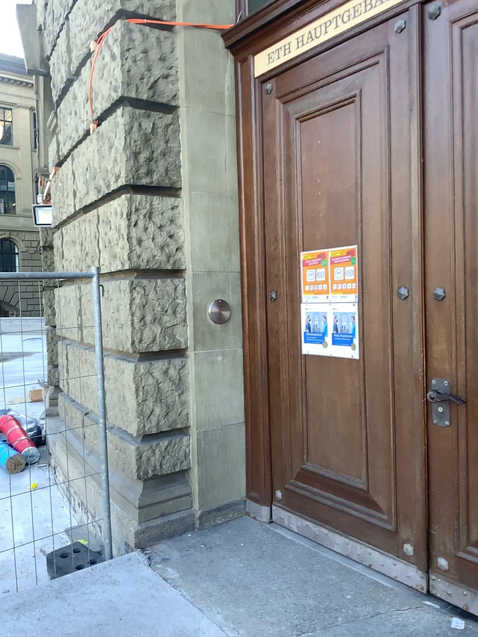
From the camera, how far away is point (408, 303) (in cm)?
255

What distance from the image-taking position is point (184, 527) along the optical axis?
3.33 m

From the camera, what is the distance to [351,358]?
9.34 ft

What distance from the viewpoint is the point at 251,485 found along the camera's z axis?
3.57 metres

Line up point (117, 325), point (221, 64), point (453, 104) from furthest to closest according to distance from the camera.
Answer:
point (221, 64) → point (117, 325) → point (453, 104)

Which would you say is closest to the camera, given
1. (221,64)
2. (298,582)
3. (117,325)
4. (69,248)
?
(298,582)

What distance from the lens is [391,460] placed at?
268 centimetres

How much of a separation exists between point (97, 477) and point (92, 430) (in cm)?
34

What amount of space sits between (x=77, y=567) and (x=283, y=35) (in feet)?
11.4

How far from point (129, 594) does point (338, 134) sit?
2.62 metres

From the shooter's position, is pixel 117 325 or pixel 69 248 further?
pixel 69 248

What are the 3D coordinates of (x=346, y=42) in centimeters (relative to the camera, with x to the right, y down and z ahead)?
(57, -141, 276)

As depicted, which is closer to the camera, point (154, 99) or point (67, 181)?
point (154, 99)

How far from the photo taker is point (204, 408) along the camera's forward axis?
3.41m

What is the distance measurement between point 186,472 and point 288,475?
2.14 ft

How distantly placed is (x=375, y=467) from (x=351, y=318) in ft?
2.59

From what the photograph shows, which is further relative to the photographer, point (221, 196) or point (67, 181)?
point (67, 181)

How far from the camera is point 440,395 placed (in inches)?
96.0

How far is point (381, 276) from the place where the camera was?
267 centimetres

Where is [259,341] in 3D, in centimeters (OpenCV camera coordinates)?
(14, 19, 342)

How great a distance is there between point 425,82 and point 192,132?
1499mm

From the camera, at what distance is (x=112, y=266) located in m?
3.47

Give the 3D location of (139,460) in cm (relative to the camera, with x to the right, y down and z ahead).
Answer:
(-61, 92, 324)
